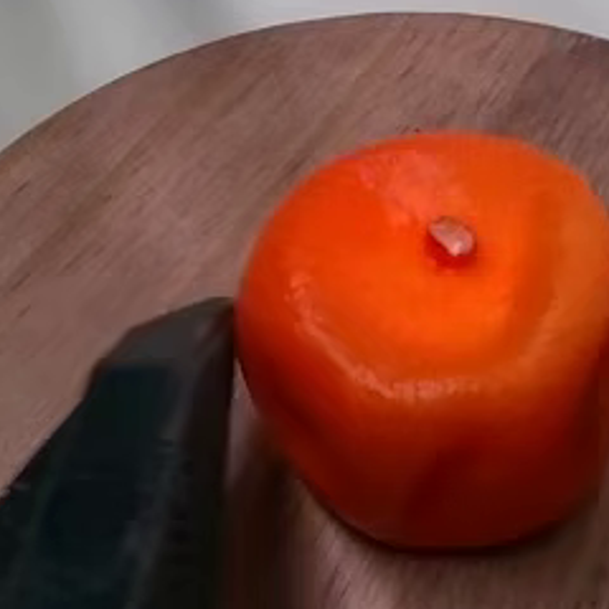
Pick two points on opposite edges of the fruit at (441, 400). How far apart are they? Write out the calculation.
Real size ≈ 4.1 cm
Endpoints: (441, 133), (441, 546)
Size in pixels = 546 − 133 = 413 px
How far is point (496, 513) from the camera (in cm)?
9.4
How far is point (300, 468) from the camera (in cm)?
10.0
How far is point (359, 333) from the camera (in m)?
0.09
